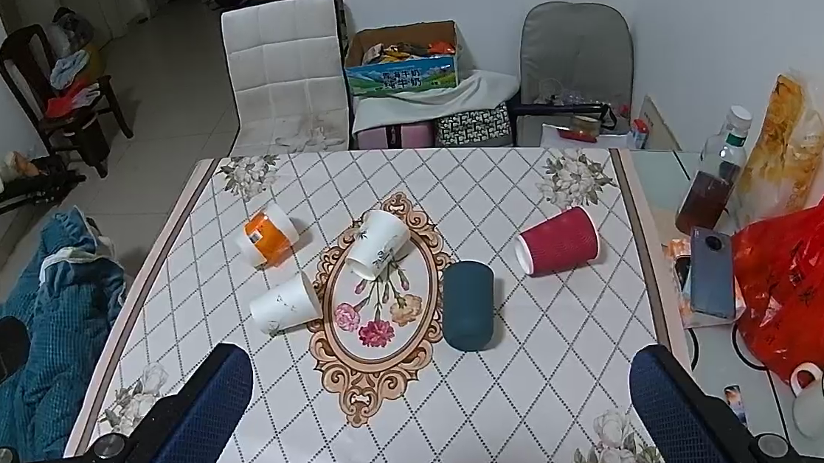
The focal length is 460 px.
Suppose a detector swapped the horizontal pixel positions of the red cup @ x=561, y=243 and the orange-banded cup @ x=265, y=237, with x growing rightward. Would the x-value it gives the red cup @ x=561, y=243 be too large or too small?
Too small.
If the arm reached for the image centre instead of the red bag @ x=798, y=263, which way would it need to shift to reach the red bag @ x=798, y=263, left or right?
Right.
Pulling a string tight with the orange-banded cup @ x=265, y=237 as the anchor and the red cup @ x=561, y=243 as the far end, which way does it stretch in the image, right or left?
Right.
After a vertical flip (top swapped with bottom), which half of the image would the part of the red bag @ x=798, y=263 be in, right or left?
Right.
